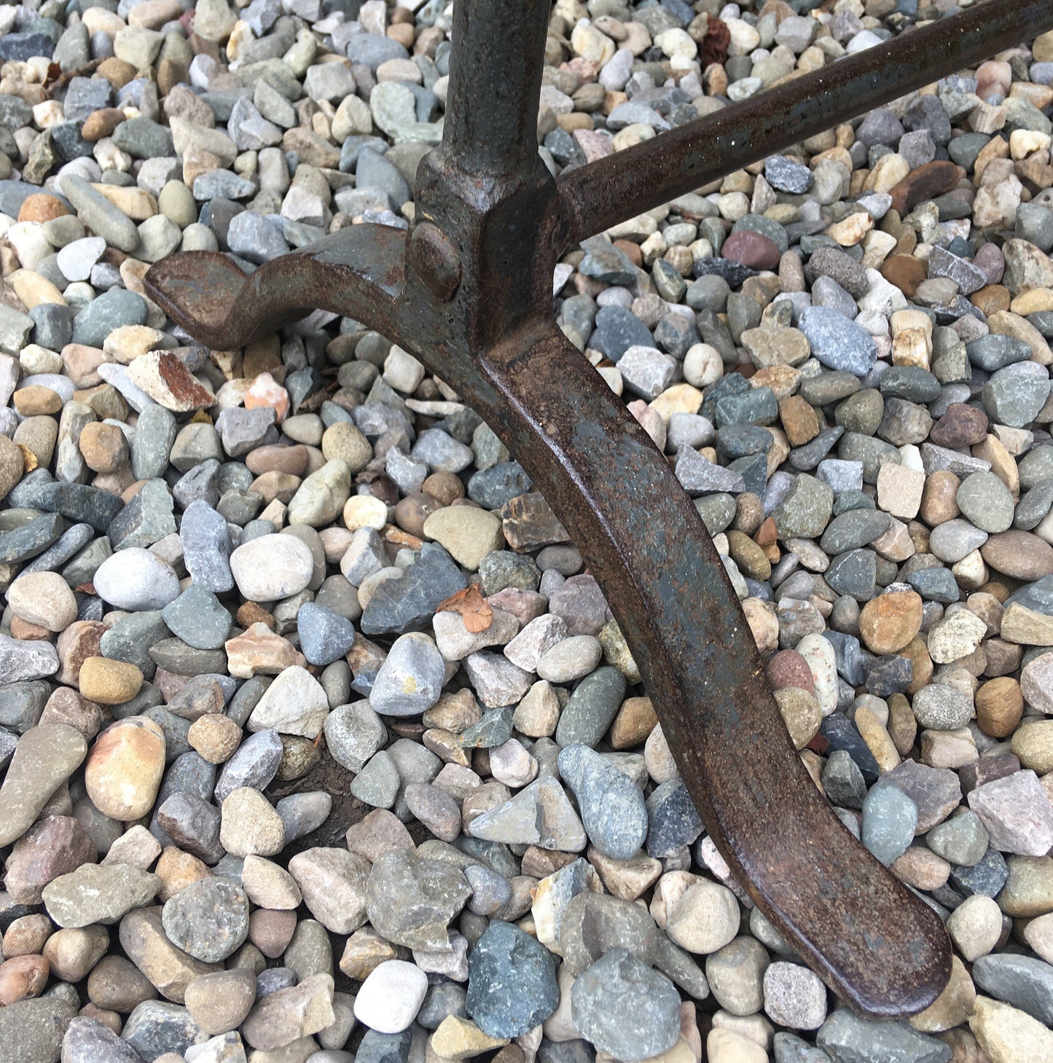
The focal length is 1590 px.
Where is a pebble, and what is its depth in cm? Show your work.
Position in the image: (98, 894)
Edge pixels: (44, 905), (159, 882)
Span in the image = sqrt((159 - 44)^2 + (905 - 882)^2) = 117 px
Real span ≈ 3.4 cm
Distance = focal length * real span / span in the image = 1590 * 3.4 / 117 = 46.2 cm
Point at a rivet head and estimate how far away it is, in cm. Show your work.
Position in the image: (435, 259)
Edge pixels: (420, 222), (450, 299)
Span in the image = sqrt((450 - 420)^2 + (299 - 222)^2) = 83 px
Real span ≈ 2.4 cm
Distance = focal length * real span / span in the image = 1590 * 2.4 / 83 = 46.0 cm
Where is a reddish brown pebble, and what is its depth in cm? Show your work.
Position in the image: (925, 185)
Edge pixels: (893, 203), (958, 166)
Span in the image = sqrt((958 - 893)^2 + (203 - 166)^2) = 75 px
Real span ≈ 3.4 cm
Distance = focal length * real span / span in the image = 1590 * 3.4 / 75 = 72.1 cm
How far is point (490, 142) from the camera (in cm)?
43.9
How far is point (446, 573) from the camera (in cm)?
54.3
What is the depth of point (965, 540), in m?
0.56
